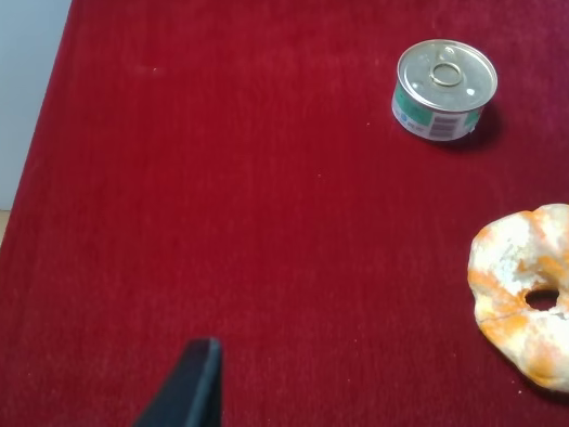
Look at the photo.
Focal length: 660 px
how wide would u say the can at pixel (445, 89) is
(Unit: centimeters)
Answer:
Maybe 6.2 cm.
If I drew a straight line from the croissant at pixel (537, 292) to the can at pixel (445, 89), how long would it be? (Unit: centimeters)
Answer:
~13.9 cm
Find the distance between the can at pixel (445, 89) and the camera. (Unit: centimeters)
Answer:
Roughly 43.4 cm.
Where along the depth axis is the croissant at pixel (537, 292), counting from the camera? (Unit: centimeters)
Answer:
The camera is 38.0 cm from the croissant at pixel (537, 292).
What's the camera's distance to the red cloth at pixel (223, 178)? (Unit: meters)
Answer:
About 0.433 m from the camera.
